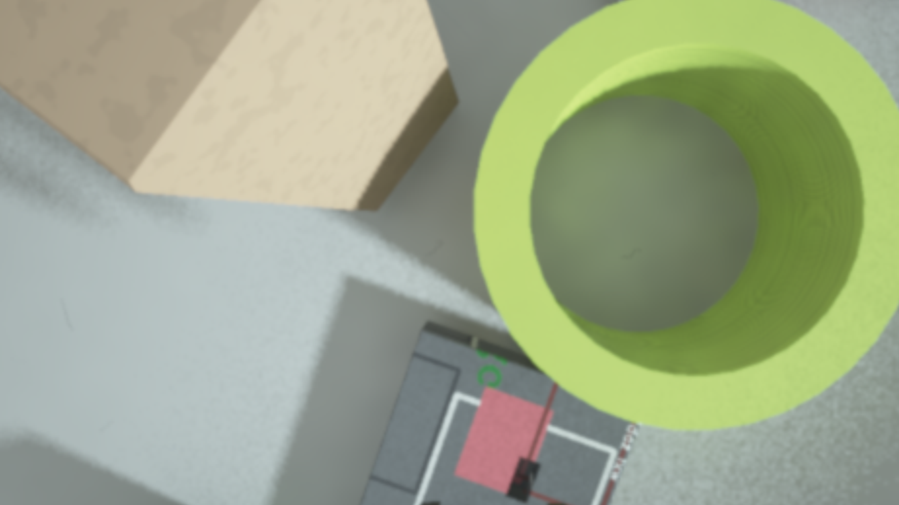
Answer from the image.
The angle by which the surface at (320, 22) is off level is 90°.
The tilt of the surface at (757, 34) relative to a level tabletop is 0°.
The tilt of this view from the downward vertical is 6°.
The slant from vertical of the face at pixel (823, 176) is 0°.
